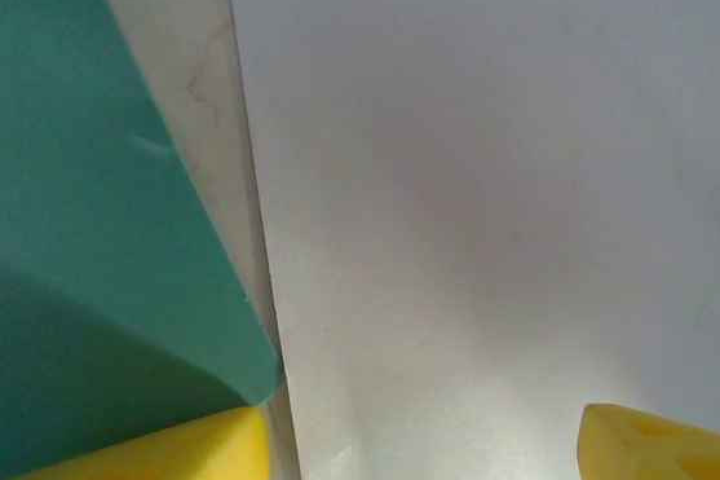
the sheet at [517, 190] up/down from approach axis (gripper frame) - 0.035 meters up.
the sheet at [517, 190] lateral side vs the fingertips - Right.
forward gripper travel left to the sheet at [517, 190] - 0.032 meters.
